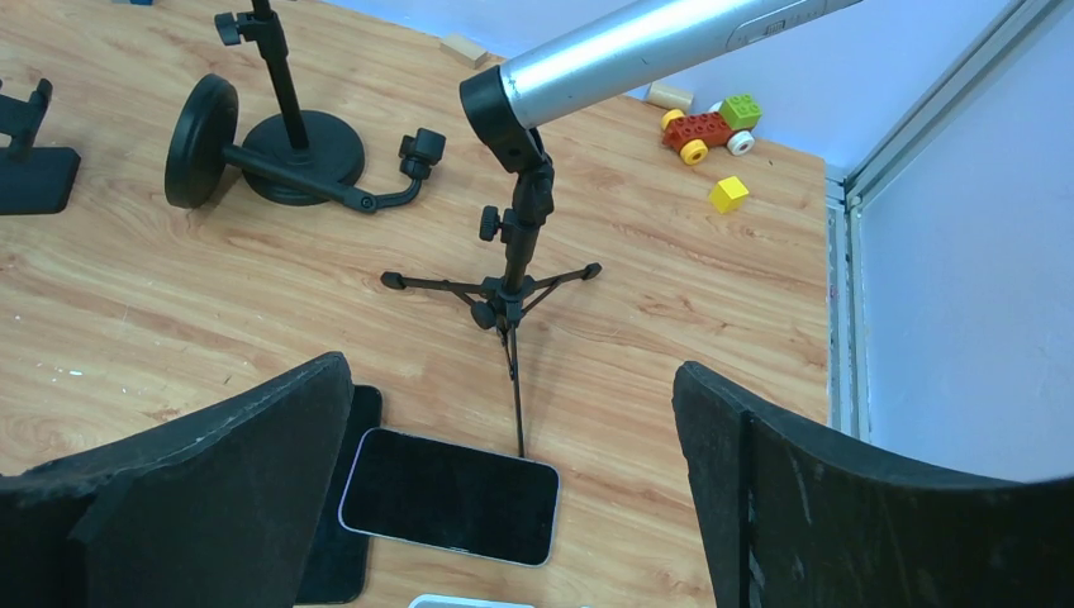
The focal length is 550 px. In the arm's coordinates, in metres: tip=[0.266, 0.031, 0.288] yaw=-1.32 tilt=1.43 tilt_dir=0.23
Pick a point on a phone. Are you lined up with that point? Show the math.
Phone: pixel (441, 494)
Where the gripper would land if lowered vertically: (463, 525)
Offset right in the picture ~ -0.017 m
Offset up in the picture ~ 0.019 m
Picture right, in the arm's axes = (cos(yaw), sin(yaw)) = (cos(-1.32), sin(-1.32)) = (0.248, -0.969)
Picture up, in the arm's axes = (-sin(yaw), cos(yaw)) = (0.969, 0.248)
Move = offset right * picture right + offset up * picture up = -0.017 * (0.248, -0.969) + 0.019 * (0.969, 0.248) = (0.014, 0.021) m
Goal = tip + move = (0.266, 0.031) + (0.014, 0.021) = (0.280, 0.052) m
Distance to move = sqrt(0.014**2 + 0.021**2) = 0.025 m
Lined up (within 0.02 m)? 0.025 >= 0.02, so no
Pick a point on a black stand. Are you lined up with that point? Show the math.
Black stand: pixel (498, 310)
Where the gripper would land if lowered vertically: (463, 525)
Offset right in the picture ~ 0.014 m
Offset up in the picture ~ 0.143 m
Picture right, in the arm's axes = (cos(yaw), sin(yaw)) = (cos(-1.32), sin(-1.32)) = (0.248, -0.969)
Picture up, in the arm's axes = (-sin(yaw), cos(yaw)) = (0.969, 0.248)
Move = offset right * picture right + offset up * picture up = 0.014 * (0.248, -0.969) + 0.143 * (0.969, 0.248) = (0.142, 0.022) m
Goal = tip + move = (0.266, 0.031) + (0.142, 0.022) = (0.408, 0.053) m
Distance to move = sqrt(0.142**2 + 0.022**2) = 0.144 m
Lined up (within 0.02 m)? 0.144 >= 0.02, so no
